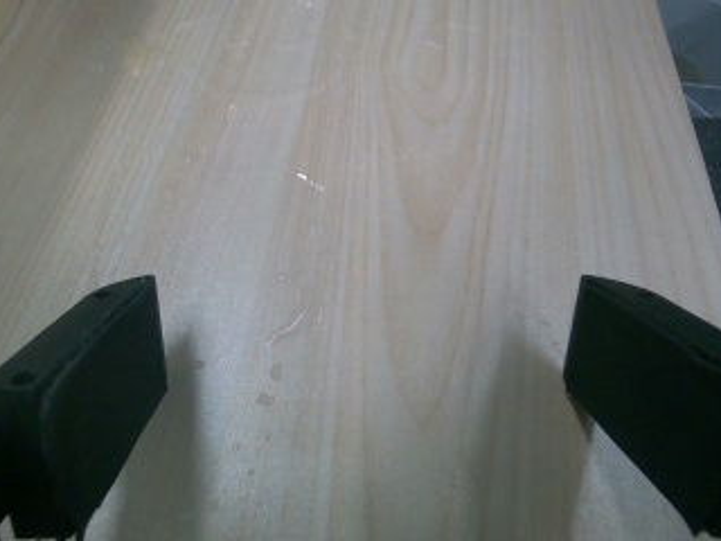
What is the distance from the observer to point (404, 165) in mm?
129

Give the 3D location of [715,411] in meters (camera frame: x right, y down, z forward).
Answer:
(0.045, 0.018, 0.067)

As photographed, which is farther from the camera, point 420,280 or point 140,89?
point 140,89

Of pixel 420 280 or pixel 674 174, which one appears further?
pixel 674 174

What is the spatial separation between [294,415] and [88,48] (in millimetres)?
128

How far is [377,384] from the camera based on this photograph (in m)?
0.101

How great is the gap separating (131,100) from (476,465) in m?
0.128

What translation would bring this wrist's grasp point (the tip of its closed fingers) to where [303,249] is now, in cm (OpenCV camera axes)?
(-1.3, -1.3, 0.1)

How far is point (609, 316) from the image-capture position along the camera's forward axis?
83 mm

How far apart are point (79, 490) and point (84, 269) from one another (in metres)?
0.062

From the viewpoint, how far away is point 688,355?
0.070m

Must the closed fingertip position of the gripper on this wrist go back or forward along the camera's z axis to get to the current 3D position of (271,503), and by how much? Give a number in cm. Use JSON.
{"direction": "back", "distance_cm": 2.6}

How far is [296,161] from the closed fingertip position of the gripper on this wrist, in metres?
0.042

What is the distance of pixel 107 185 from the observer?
4.66 inches

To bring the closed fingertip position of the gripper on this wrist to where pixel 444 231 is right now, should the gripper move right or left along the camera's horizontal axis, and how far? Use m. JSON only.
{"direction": "right", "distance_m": 0.021}

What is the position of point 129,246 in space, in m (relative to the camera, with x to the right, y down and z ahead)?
(-0.055, -0.006, 0.111)

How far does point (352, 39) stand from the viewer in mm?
153

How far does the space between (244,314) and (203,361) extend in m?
0.013

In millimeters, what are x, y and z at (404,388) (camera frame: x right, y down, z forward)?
(9, 24, 101)

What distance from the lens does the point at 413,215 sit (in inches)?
4.80

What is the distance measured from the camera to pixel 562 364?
0.350ft

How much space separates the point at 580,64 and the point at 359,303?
4.21 inches

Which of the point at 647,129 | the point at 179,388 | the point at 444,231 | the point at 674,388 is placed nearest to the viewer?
the point at 674,388

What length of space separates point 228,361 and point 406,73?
0.326 feet

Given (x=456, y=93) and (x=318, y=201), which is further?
(x=456, y=93)

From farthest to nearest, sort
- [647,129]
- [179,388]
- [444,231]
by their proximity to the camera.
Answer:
[647,129] → [444,231] → [179,388]

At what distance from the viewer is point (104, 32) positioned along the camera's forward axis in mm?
146
